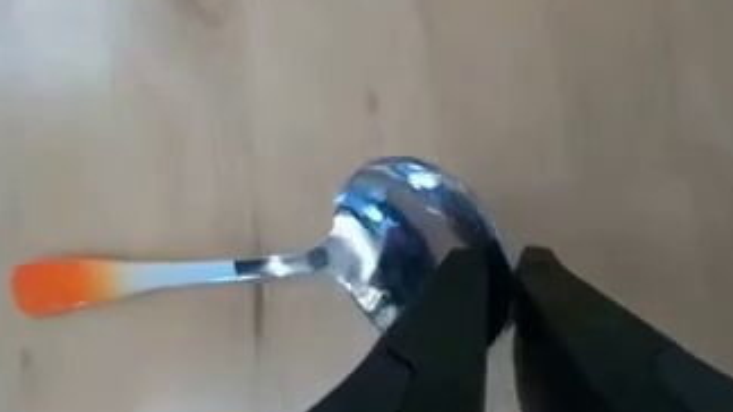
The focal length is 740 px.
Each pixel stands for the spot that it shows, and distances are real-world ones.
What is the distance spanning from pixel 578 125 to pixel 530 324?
59 mm

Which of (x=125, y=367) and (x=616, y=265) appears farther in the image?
(x=125, y=367)

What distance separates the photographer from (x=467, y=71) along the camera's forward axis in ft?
0.492

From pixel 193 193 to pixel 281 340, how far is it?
1.81 inches

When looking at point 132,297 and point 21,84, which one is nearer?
point 132,297

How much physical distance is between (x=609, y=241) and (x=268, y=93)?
8.9 cm

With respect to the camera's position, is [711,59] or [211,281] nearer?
[711,59]

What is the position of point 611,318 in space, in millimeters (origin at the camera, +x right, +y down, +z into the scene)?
(27, 12, 81)

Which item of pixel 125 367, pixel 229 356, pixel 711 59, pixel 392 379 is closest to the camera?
pixel 392 379

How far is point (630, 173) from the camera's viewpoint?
0.429 ft

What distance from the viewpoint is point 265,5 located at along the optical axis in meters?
0.182

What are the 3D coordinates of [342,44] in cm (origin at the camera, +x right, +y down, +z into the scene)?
(-0.5, -3.7, 16.8)

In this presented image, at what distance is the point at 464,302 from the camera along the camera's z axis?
0.086 m

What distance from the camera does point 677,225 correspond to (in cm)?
12.6

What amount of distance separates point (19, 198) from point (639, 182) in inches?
7.33

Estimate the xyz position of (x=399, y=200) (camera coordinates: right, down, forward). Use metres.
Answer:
(0.006, -0.001, 0.125)

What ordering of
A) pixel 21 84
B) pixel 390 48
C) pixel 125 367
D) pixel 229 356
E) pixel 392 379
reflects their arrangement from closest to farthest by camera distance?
1. pixel 392 379
2. pixel 390 48
3. pixel 229 356
4. pixel 125 367
5. pixel 21 84

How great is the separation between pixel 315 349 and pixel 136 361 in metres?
0.059

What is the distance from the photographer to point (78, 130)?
21.9cm

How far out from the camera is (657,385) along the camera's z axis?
6.5cm

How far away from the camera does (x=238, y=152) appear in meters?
0.184

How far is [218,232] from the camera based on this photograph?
186 mm

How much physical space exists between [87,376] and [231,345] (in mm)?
55
